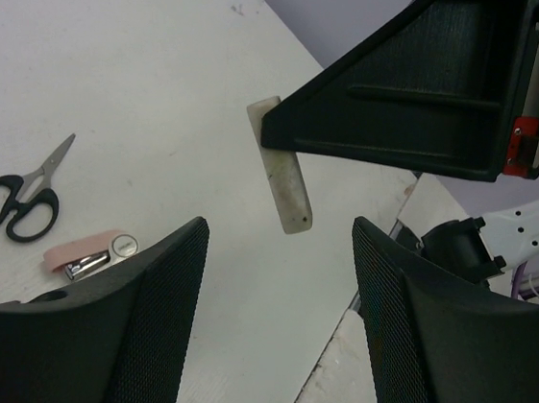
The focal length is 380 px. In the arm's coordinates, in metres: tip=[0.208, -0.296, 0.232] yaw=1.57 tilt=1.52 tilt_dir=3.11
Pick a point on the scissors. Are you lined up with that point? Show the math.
Scissors: at (17, 184)
Spot straight below the gripper: (124, 360)
Error right in the picture ≈ -0.120 m
Error up in the picture ≈ 0.116 m
Picture right, in the arm's axes = (cos(yaw), sin(yaw)) = (cos(1.57), sin(1.57)) = (0.001, 1.000)
Picture up, in the arm's axes = (-sin(yaw), cos(yaw)) = (-1.000, 0.001)
Move = error right × picture right + error up × picture up = -0.120 × (0.001, 1.000) + 0.116 × (-1.000, 0.001) = (-0.116, -0.120) m
Target = tip + move = (0.208, -0.296) + (-0.116, -0.120) = (0.092, -0.416) m
Distance to move = √((-0.116)² + (-0.120)²) = 0.167 m
Lined up (within 0.02 m)? 0.167 ≥ 0.02, so no
